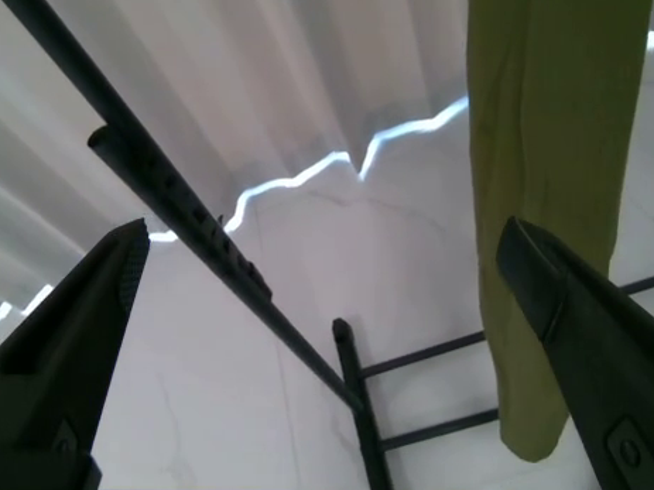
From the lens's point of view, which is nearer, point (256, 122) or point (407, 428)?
point (407, 428)

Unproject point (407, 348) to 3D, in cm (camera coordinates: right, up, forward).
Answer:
(15.7, -20.3, 92.3)

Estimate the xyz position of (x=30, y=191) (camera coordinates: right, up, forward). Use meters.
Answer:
(-0.724, 0.131, 1.062)

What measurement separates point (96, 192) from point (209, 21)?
0.547 m

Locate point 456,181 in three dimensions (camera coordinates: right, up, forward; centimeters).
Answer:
(30.7, 15.1, 112.3)

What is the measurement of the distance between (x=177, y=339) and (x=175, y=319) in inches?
2.31

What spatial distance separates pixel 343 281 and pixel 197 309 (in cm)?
37.8

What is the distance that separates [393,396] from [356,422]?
3.69 inches

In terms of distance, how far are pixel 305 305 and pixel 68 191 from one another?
2.249 ft

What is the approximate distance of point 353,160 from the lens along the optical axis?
123.0cm

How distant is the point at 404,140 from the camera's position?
1262 millimetres

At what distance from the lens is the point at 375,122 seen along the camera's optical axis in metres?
1.240

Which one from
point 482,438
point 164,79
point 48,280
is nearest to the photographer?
point 482,438

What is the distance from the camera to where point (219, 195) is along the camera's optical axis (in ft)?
4.144

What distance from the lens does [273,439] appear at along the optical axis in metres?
0.886

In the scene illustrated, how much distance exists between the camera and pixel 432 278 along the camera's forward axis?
0.993 metres

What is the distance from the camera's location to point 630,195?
966 mm

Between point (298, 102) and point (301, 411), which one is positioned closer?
point (301, 411)

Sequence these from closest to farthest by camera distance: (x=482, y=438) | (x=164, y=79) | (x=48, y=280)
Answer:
(x=482, y=438) → (x=164, y=79) → (x=48, y=280)

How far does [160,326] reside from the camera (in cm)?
113.8

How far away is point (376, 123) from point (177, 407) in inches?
33.99

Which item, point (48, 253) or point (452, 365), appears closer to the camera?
point (452, 365)

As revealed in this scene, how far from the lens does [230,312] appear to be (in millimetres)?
1090
